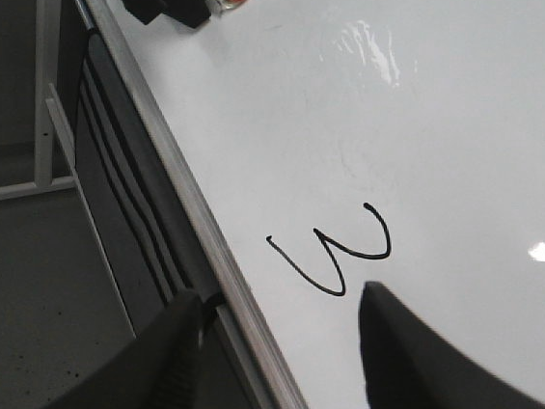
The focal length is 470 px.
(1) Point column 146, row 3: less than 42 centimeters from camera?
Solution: yes
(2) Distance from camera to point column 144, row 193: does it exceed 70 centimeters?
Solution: no
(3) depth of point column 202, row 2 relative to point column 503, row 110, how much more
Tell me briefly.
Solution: 10.7 centimeters more distance.
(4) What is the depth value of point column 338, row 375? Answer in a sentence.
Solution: That's 31.0 centimeters.
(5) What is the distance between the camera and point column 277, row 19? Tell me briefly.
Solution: Looks like 36.8 centimeters.
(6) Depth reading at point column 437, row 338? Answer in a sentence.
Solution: It's roughly 8.8 centimeters from the lens.
